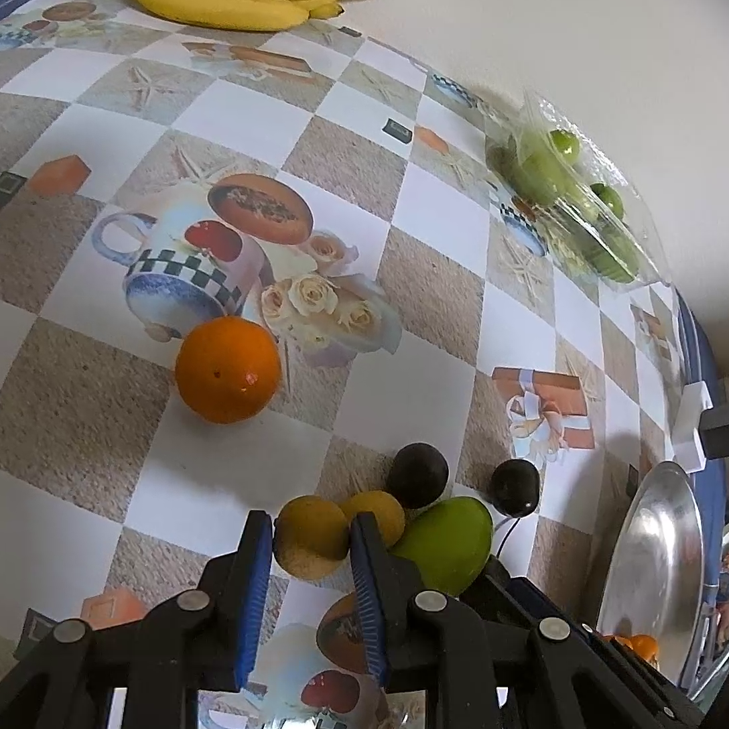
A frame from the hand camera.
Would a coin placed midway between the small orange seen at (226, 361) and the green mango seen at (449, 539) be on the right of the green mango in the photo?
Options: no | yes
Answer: no
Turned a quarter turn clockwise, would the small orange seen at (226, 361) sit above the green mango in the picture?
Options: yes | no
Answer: yes
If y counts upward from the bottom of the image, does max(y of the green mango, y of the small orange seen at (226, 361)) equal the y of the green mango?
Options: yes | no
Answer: no
